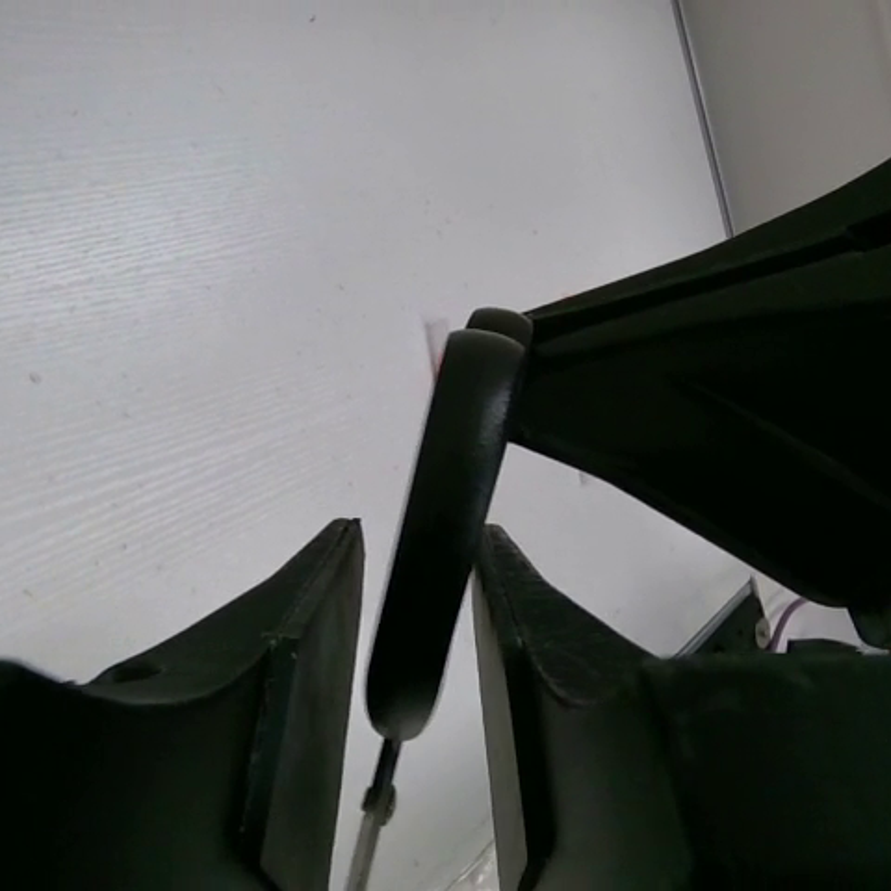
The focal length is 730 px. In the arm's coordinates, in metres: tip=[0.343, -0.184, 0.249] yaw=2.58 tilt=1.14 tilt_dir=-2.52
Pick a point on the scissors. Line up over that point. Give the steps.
Scissors: pixel (435, 539)
Where the gripper would land: (103, 539)
Error right in the picture ~ -0.022 m (measured parallel to the ground, though from here the point appears right of the landing spot)
Error up in the picture ~ -0.001 m
Picture right, in the arm's axes = (cos(yaw), sin(yaw)) = (cos(2.58), sin(2.58)) = (-0.846, 0.533)
Picture up, in the arm's axes = (-sin(yaw), cos(yaw)) = (-0.533, -0.846)
Move = error right * picture right + error up * picture up = -0.022 * (-0.846, 0.533) + (-0.001) * (-0.533, -0.846) = (0.019, -0.011) m
New position = tip + move = (0.343, -0.184) + (0.019, -0.011) = (0.362, -0.195) m
Distance to move = sqrt(0.019**2 + (-0.011)**2) = 0.022 m
Lined up before the move (within 0.02 m)? 0.022 >= 0.02, so no
